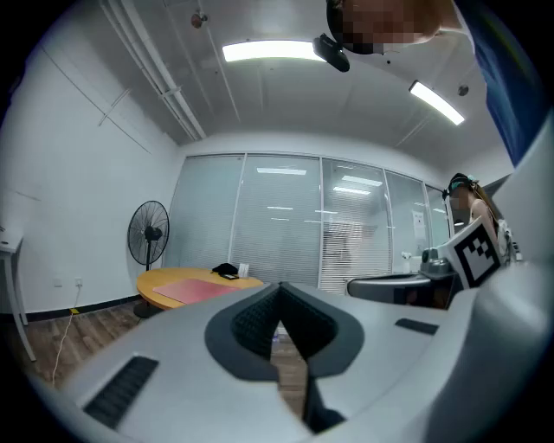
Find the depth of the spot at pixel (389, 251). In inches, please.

56.3 inches

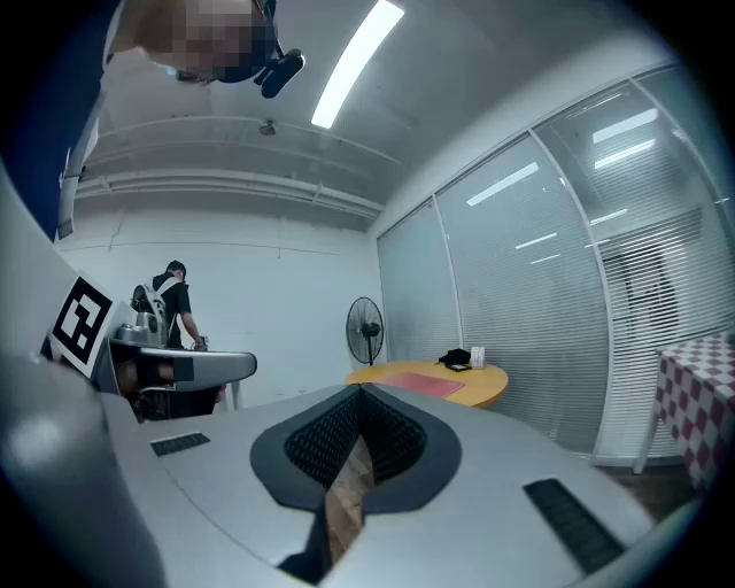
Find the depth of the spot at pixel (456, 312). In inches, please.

54.8 inches

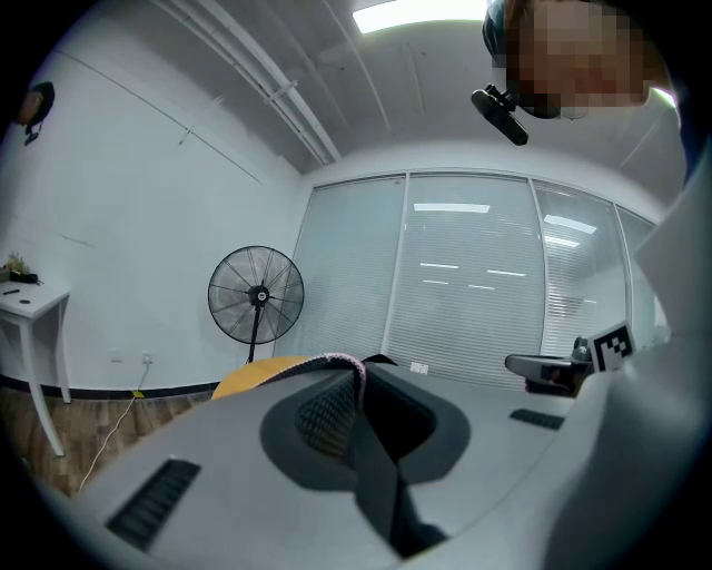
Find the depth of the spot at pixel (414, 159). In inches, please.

51.3 inches

